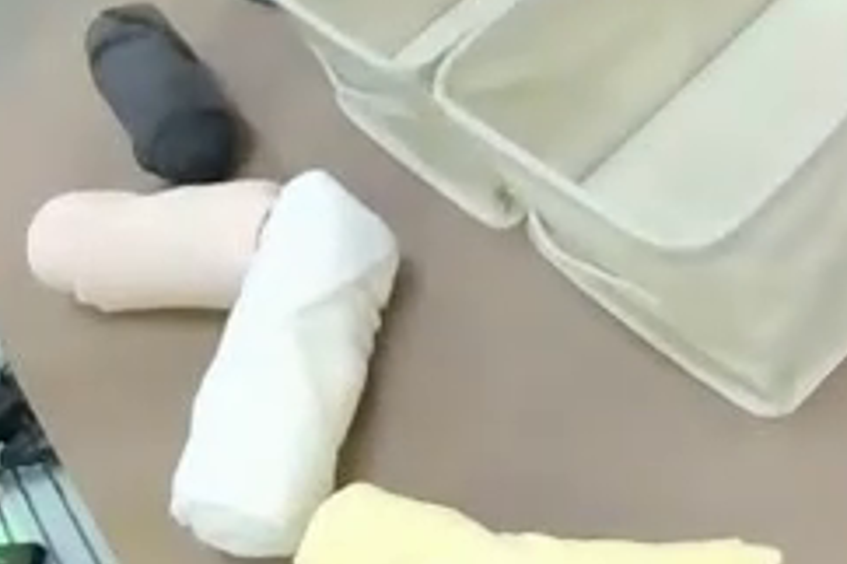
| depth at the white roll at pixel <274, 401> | 26.5 in |
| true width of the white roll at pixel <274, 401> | 3.2 in |
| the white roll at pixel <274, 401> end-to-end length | 8.7 in |
